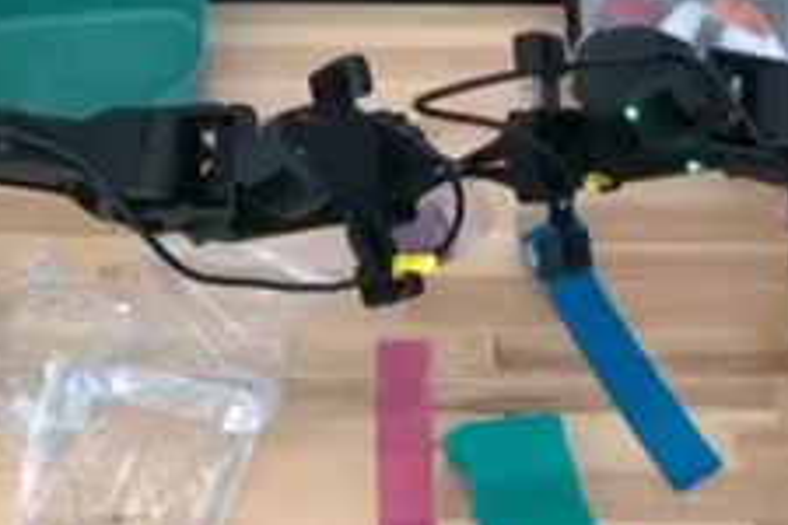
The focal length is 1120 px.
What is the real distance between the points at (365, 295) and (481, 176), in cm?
13.4
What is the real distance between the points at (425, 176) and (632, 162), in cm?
14.7
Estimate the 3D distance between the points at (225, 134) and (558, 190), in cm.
22.6
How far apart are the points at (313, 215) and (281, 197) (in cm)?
7.3
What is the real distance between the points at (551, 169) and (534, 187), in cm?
1.7
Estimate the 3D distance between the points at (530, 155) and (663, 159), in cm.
9.3
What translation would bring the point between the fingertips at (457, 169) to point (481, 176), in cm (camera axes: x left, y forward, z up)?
-1.7, -2.5, -0.5
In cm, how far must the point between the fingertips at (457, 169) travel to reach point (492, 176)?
4.0
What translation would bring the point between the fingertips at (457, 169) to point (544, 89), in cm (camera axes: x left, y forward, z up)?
-6.1, -4.9, 6.0
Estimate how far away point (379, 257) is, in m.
0.790
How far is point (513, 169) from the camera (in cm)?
76.9
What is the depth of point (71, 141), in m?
0.696
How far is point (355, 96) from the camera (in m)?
0.802
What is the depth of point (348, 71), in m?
0.805
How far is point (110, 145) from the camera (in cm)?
69.7
